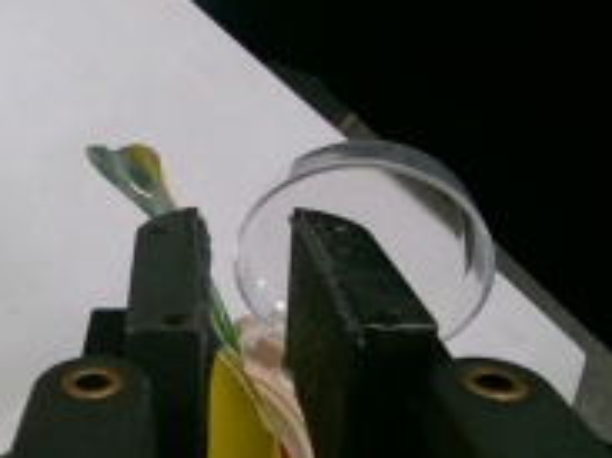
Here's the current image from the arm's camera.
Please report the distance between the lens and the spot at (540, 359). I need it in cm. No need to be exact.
50cm from the camera.
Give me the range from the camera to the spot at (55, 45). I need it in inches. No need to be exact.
The camera is 16in from the spot at (55, 45).
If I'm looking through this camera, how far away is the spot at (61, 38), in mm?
424mm or so.
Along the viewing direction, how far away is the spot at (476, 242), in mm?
Its depth is about 229mm.
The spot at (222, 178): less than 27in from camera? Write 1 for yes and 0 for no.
1
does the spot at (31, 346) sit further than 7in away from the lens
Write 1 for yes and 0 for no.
1
